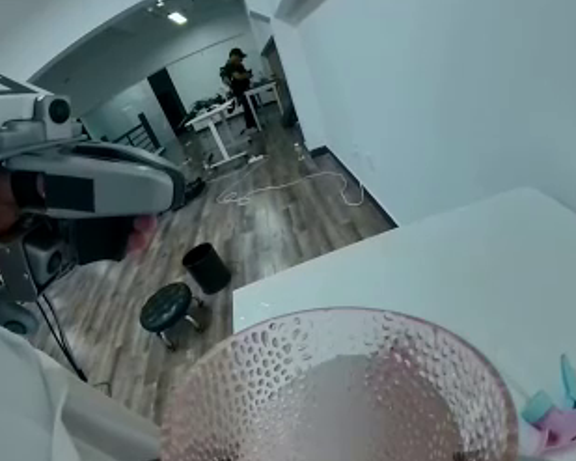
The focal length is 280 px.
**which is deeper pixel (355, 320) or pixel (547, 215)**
pixel (547, 215)

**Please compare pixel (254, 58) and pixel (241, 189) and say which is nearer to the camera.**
pixel (241, 189)

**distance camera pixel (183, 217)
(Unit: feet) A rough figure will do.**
11

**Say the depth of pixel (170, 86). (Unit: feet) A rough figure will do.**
16

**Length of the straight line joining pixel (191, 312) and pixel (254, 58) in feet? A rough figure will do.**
16

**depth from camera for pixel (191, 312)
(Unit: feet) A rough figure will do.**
6

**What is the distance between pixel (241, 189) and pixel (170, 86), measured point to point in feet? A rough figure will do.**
10

